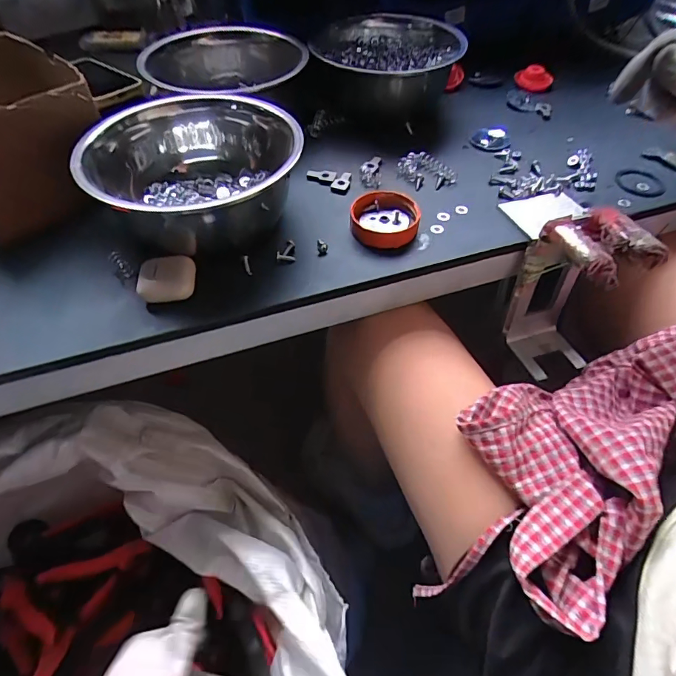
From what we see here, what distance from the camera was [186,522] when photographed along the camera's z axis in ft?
1.566

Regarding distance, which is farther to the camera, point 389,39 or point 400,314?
point 389,39

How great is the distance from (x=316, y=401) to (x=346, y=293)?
0.441 metres

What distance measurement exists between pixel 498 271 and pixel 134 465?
0.408m

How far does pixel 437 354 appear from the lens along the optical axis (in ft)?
1.350

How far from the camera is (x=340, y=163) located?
490 mm

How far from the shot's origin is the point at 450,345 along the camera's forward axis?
419 millimetres

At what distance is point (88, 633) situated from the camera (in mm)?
516

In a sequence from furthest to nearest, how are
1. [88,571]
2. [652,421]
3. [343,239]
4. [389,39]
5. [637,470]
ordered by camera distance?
[389,39]
[88,571]
[343,239]
[652,421]
[637,470]

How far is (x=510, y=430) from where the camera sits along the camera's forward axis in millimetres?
341

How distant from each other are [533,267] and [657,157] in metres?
0.242

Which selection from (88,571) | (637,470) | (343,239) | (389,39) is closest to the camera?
(637,470)

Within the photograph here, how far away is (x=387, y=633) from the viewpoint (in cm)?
73.3

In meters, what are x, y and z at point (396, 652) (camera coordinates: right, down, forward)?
(0.094, 0.512, 0.717)

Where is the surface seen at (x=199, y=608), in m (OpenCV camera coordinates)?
(-0.117, 0.228, 0.372)

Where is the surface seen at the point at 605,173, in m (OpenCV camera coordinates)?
(0.290, -0.178, 0.478)

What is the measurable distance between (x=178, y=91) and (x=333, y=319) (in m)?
0.275

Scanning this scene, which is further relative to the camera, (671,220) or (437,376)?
(671,220)

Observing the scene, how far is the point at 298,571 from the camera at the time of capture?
420mm

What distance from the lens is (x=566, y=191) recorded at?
1.499 feet

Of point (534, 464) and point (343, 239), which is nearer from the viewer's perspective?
point (534, 464)

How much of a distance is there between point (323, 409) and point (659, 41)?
0.648 metres

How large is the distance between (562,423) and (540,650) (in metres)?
0.164
